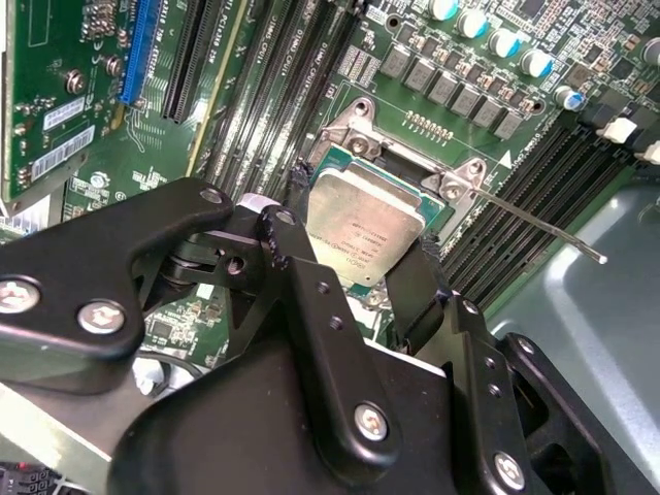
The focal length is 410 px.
whether point (398, 271) is farther from the viewer than point (163, 295)
Return JSON.
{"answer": true}
I want to know how far point (232, 165) is from the camera. Use cm. A rough figure will do. Return JSON.
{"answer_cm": 18}
Checking: how far is point (469, 177) from my camera right now (cm)? A rough figure will do. Return JSON.
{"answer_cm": 18}
So which is further, point (100, 191) or point (625, 418)? Return JSON.
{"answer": "point (100, 191)"}
camera to point (287, 319) distance pls
Use cm. A rough figure will do. Return JSON.
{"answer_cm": 8}
